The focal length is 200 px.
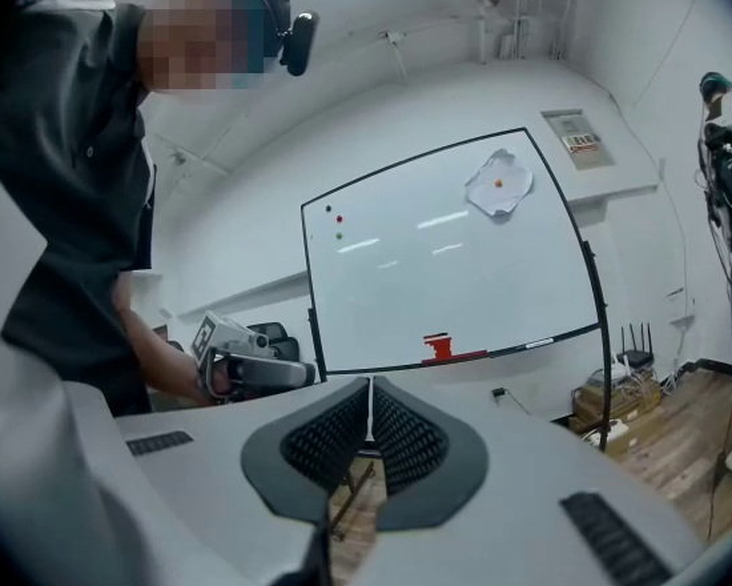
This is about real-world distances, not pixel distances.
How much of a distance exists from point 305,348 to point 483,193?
162.3 cm

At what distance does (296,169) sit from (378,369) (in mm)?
1779

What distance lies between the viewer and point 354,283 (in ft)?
3.01

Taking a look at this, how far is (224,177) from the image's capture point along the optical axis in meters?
2.02

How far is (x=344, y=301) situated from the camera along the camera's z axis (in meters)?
0.94

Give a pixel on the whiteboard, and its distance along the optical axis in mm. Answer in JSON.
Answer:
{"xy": [442, 251], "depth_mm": 773}

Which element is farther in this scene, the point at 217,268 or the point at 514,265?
the point at 217,268

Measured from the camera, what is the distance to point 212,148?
1520 mm

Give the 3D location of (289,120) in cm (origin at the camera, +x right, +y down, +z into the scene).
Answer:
(-77.7, -168.8, 154.9)

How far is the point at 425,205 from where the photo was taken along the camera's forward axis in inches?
31.43

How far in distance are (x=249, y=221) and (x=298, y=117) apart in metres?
1.15

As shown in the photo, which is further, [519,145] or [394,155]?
[394,155]

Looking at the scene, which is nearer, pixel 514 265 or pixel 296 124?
pixel 514 265

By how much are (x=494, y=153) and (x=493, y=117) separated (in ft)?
2.77

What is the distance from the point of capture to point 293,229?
158.6 cm

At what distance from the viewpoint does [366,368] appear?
2.922 ft

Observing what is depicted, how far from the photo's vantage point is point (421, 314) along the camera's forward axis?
2.639 feet

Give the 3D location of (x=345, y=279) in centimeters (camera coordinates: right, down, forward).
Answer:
(-9.7, -6.5, 93.7)
